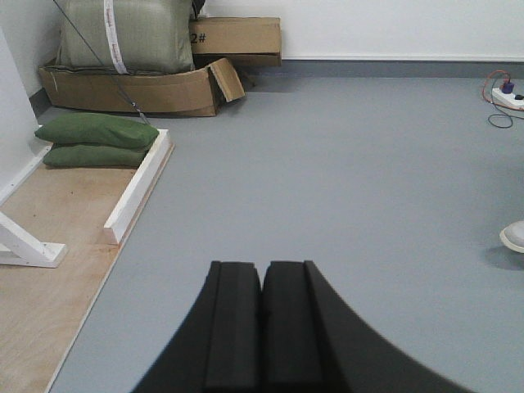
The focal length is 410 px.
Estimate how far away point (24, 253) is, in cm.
127.7
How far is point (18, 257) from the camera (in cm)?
130.0
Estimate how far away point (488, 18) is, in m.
2.260
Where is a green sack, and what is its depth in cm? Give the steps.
Pixel: (71, 128)
Edge pixels: (42, 126), (158, 134)
Apparent size = sqrt((158 - 42)^2 + (134 - 126)^2) = 116 px
Actual size: about 47.0 cm
Distance = focal length * actual size / apparent size = 410 * 47.0 / 116 = 166.1 cm
